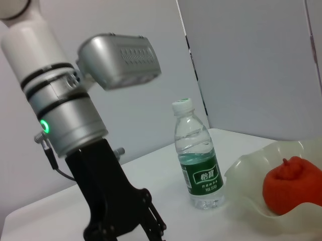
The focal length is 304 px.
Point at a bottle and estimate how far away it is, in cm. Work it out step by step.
Position in the image: (198, 166)
Opposite edges: (181, 99), (210, 207)
Size in the image = sqrt((210 - 181)**2 + (207 - 99)**2) = 112 px
Actual size ~ 17.9 cm
Depth = focal length * actual size / size in the image = 304 * 17.9 / 112 = 48.6 cm
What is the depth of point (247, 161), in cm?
49.7
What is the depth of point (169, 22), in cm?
85.4
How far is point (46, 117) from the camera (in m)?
0.311
